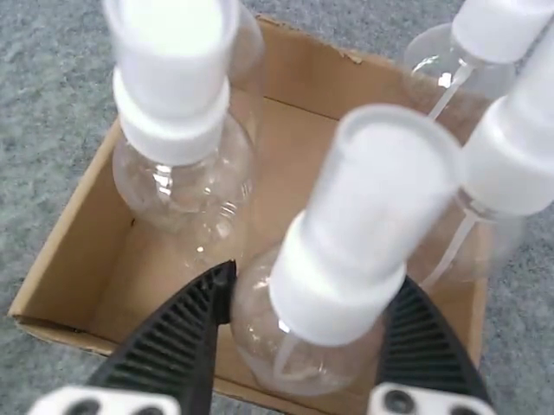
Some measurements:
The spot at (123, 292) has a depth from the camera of 22.9 centimetres.
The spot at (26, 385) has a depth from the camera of 20.0 centimetres.
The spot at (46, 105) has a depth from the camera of 26.0 centimetres.
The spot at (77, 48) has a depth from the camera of 27.9 centimetres.
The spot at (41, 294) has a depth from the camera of 16.5 centimetres.
